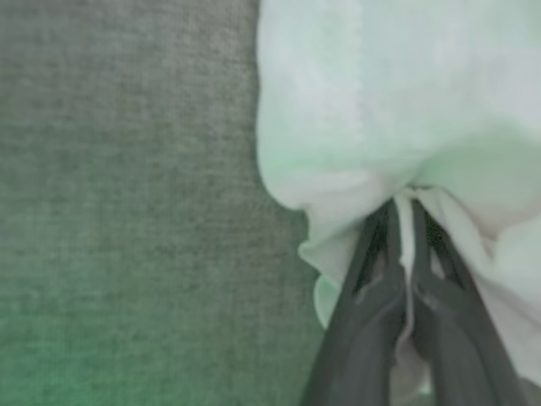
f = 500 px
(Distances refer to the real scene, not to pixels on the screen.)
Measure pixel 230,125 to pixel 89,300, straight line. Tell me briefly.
I get 3.6 cm.
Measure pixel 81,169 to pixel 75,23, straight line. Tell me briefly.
I get 2.4 cm.
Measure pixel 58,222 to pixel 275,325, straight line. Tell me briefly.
I get 3.9 cm.
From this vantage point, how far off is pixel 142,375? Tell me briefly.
It's roughly 9.6 cm from the lens.
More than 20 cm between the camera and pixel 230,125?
no
